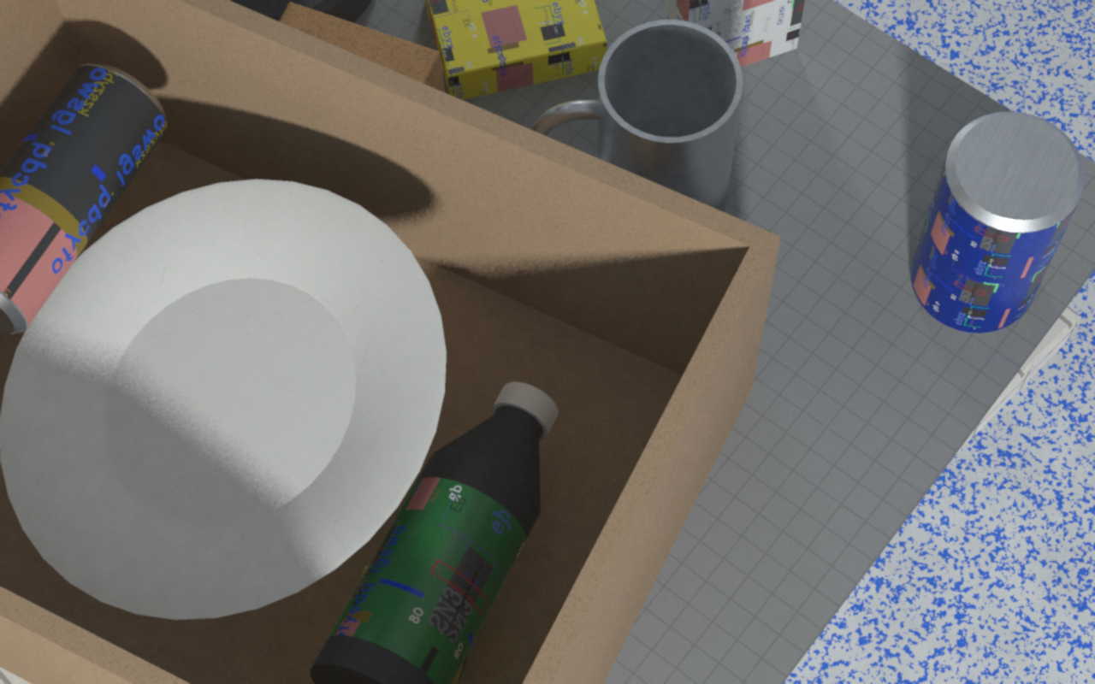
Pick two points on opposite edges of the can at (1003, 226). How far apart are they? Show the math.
True size ≈ 6.5 cm
Edges: (934, 194), (1055, 251)
Apparent size = √((1055 − 934)² + (251 − 194)²) = 134 px
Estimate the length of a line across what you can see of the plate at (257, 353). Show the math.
True size ≈ 21.7 cm
Edges: (88, 592), (361, 207)
Apparent size = √((361 − 88)² + (592 − 207)²) = 472 px
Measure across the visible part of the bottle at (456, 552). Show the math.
True size ≈ 5.8 cm
Edges: (395, 518), (505, 580)
Apparent size = √((505 − 395)² + (580 − 518)²) = 126 px
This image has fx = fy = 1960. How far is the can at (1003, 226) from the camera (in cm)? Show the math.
Distance from the camera = focal length × true size ÷ apparent size = 1960 × 6.5 ÷ 134 = 95.1 cm
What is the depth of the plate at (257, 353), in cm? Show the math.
Distance from the camera = focal length × true size ÷ apparent size = 1960 × 21.7 ÷ 472 = 90.1 cm
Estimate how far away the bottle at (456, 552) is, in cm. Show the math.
Distance from the camera = focal length × true size ÷ apparent size = 1960 × 5.8 ÷ 126 = 90.2 cm
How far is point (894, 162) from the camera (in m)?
1.076
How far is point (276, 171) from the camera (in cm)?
104.6
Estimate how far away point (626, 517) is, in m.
0.814
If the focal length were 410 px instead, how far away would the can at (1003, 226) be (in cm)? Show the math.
Distance from the camera = focal length × true size ÷ apparent size = 410 × 6.5 ÷ 134 = 19.9 cm
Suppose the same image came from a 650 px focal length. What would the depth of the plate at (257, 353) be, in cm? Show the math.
Distance from the camera = focal length × true size ÷ apparent size = 650 × 21.7 ÷ 472 = 29.9 cm
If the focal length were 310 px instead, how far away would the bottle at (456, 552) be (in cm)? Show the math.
Distance from the camera = focal length × true size ÷ apparent size = 310 × 5.8 ÷ 126 = 14.3 cm
